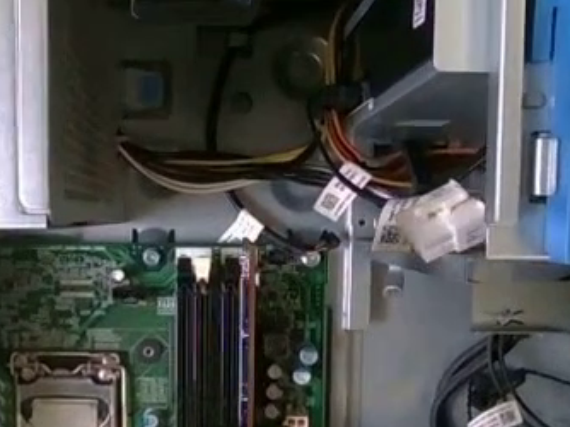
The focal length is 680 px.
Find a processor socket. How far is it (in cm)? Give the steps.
Location: (69, 393)
Edge pixels: (17, 422), (123, 422)
Apparent size = 123 - 17 = 106 px
True size: about 4.9 cm
Distance from the camera = focal length * true size / apparent size = 680 * 4.9 / 106 = 31.4 cm
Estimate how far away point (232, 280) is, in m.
0.294
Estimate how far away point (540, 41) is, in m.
0.156
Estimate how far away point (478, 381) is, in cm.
31.5
